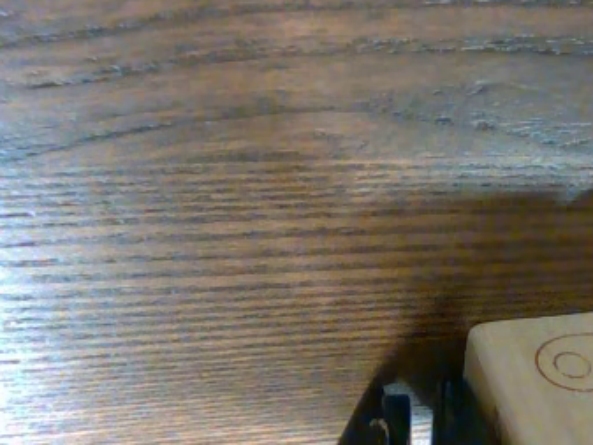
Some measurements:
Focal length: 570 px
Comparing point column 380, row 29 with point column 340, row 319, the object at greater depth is point column 340, row 319.
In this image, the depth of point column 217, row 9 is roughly 6 centimetres.
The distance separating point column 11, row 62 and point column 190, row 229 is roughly 3 centimetres.
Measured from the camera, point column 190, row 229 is 8 centimetres away.
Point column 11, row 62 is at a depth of 7 centimetres.
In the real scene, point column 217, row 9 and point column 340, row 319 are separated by 5 centimetres, point to point.
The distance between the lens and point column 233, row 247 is 8 centimetres.
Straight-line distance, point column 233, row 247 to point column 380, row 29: 3 centimetres.
